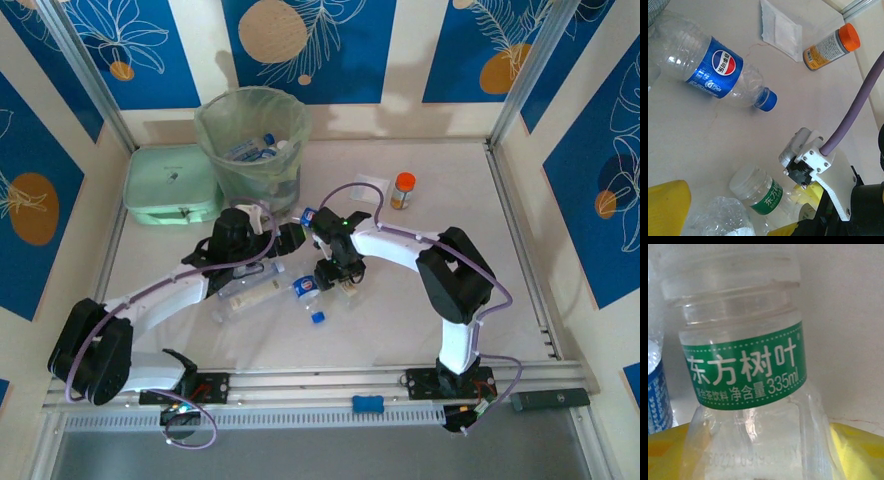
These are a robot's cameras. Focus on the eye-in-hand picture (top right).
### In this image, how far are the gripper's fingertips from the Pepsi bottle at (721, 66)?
The gap is 15.2 centimeters.

